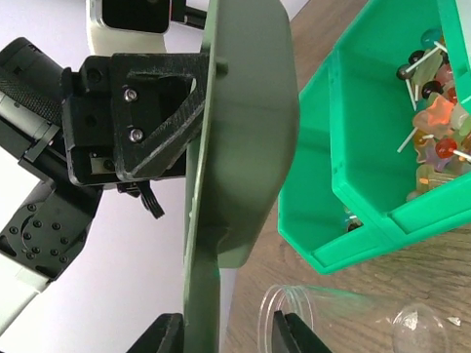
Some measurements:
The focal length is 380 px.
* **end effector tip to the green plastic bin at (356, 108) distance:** 26.6 cm
